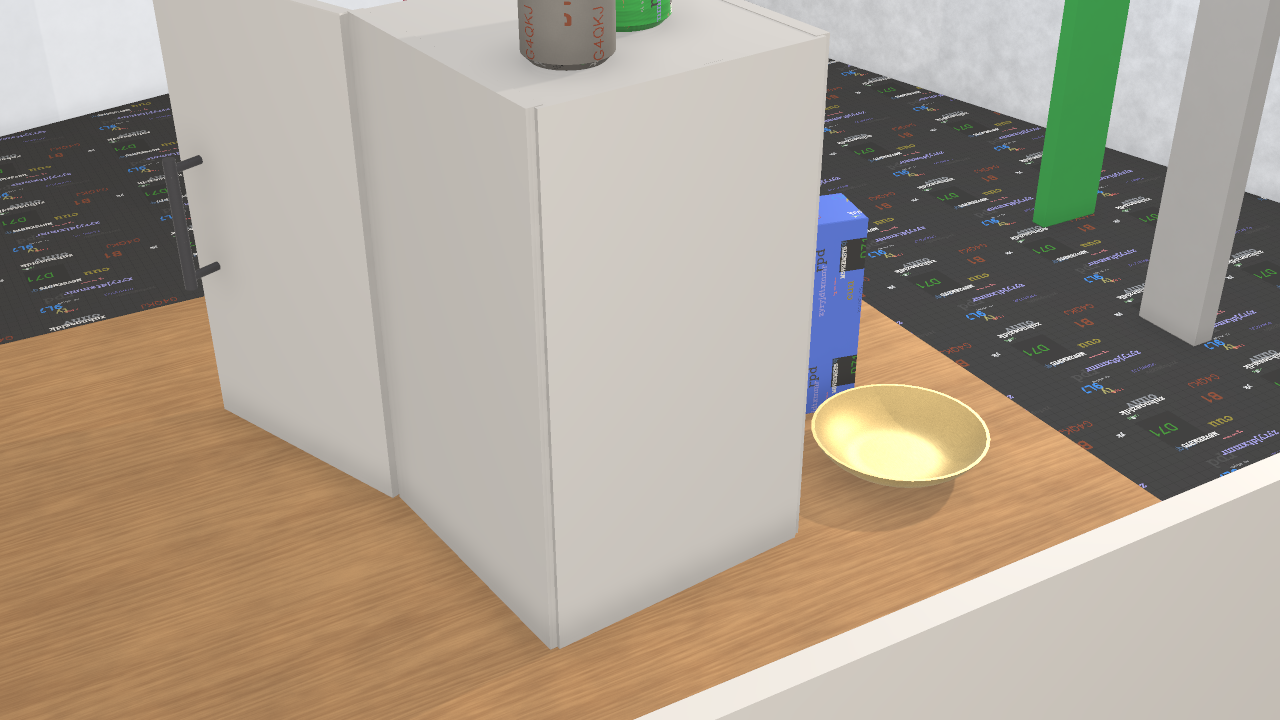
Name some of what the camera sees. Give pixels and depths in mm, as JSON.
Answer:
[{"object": "bowl", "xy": [900, 434], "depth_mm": 1352}]

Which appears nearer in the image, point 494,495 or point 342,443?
point 494,495

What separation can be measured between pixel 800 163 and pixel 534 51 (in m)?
0.22

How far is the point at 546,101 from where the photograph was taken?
0.90 m

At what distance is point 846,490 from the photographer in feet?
4.21

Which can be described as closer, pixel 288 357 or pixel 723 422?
pixel 723 422

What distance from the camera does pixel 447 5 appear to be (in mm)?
1069

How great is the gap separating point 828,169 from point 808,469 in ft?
8.96

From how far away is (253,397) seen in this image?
4.438ft

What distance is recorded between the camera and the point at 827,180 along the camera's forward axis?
3.88 m

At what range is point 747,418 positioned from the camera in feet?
3.69

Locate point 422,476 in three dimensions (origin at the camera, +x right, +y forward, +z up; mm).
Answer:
(-182, 1216, -97)

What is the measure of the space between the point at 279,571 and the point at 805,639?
429 millimetres

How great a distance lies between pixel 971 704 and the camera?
0.82 m

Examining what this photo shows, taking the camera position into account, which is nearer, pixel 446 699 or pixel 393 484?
pixel 446 699

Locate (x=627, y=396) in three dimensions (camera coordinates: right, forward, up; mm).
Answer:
(-9, 1036, -26)

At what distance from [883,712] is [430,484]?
0.53m

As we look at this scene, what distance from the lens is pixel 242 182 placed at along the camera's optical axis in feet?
4.00
